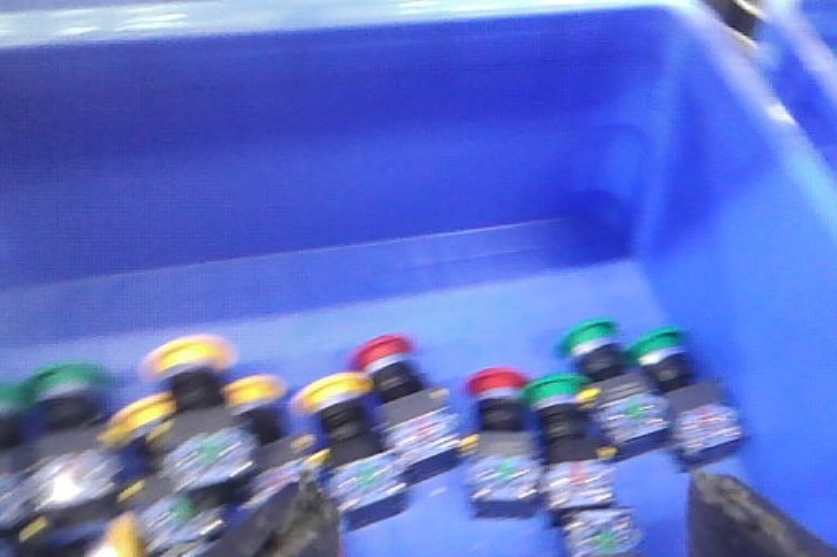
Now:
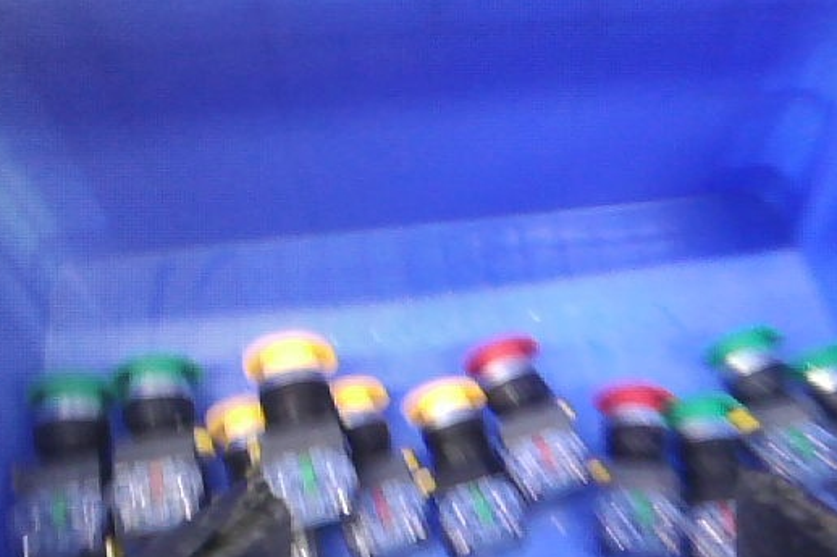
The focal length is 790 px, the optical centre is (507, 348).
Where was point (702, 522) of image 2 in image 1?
[555, 475]
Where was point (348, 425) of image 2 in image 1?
[246, 414]
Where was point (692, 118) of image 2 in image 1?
[536, 150]
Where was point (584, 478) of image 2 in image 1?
[454, 447]
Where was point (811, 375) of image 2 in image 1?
[642, 354]
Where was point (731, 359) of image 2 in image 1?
[577, 346]
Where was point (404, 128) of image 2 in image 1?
[288, 160]
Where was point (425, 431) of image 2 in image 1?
[316, 418]
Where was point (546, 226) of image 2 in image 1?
[421, 246]
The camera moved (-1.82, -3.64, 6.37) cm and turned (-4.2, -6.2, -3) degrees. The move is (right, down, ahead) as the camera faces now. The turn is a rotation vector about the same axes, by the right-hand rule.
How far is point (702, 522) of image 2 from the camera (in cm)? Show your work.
Match in image 1: (555, 475)
Lens distortion: small
Corrected for the turn = (555, 475) rotated by (4.2, 6.2, 3) degrees = (636, 422)
Parallax in y = 422 - 522 = -100 px
Pixels from centre = 422 - 348 = 74 px
Depth = (focal length * move down - pixels from centre * move ahead) / parallax = (790 * (-3.64) - 74 * 6.37) / (-100) = (-2875.6 - 471.38) / (-100) = -3346.98 / (-100) = 33.5 cm
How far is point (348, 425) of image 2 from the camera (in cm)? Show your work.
Match in image 1: (246, 414)
Lens distortion: small
Corrected for the turn = (246, 414) rotated by (4.2, 6.2, 3) degrees = (337, 344)
Parallax in y = 344 - 425 = -81 px
Pixels from centre = 344 - 348 = -4 px
Depth = (focal length * move down - pixels from centre * move ahead) / parallax = (790 * (-3.64) - (-4) * 6.37) / (-81) = (-2875.6 - (-25.48)) / (-81) = -2850.12 / (-81) = 35.2 cm
